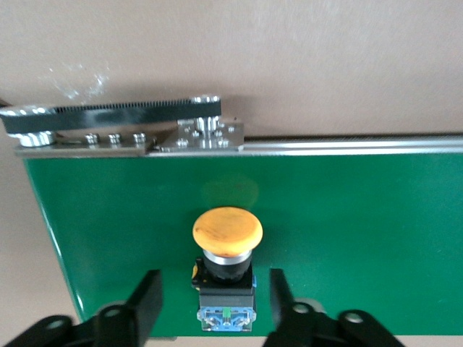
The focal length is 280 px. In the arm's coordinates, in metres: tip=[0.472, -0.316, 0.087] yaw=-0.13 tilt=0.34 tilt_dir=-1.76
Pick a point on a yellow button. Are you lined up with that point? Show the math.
Yellow button: pixel (227, 231)
Where the gripper would land: (216, 282)
Offset right in the image ≈ 0.007 m
Offset up in the image ≈ 0.031 m
Image right, in the arm's axes = (cos(yaw), sin(yaw)) = (cos(-0.13), sin(-0.13)) = (0.992, -0.130)
Image up, in the arm's axes = (-sin(yaw), cos(yaw)) = (0.130, 0.992)
Move = offset right × image right + offset up × image up = 0.007 × (0.992, -0.130) + 0.031 × (0.130, 0.992) = (0.011, 0.030) m
New position = tip + move = (0.472, -0.316) + (0.011, 0.030) = (0.483, -0.286) m
Length of the move = √(0.011² + 0.030²) = 0.032 m
Lined up (within 0.02 m)? 0.032 ≥ 0.02, so no
